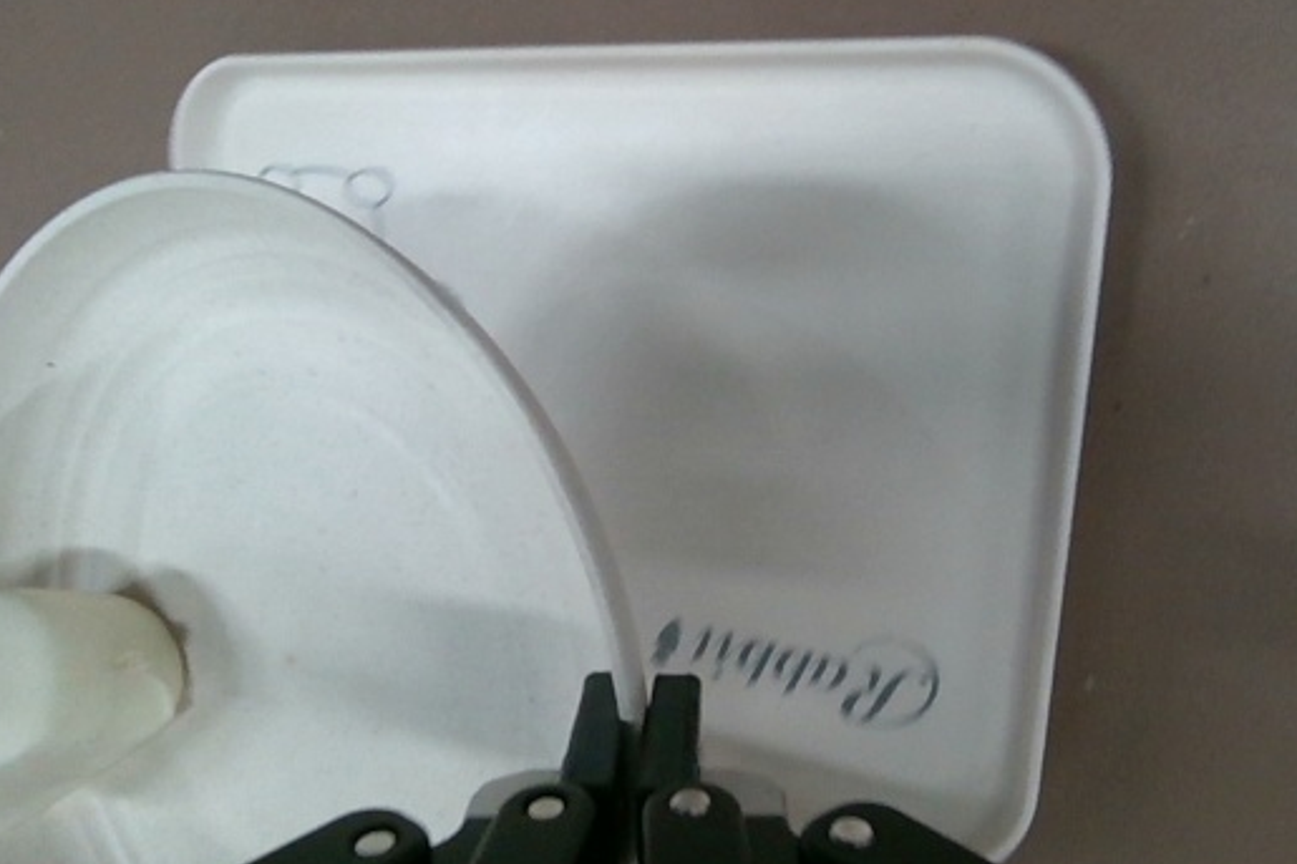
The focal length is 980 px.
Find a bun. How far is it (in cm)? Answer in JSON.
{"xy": [21, 709], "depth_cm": 19.7}
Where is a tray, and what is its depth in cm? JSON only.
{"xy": [902, 394], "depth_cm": 25.3}
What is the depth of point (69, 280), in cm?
19.6
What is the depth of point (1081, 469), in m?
0.240
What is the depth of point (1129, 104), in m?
0.223
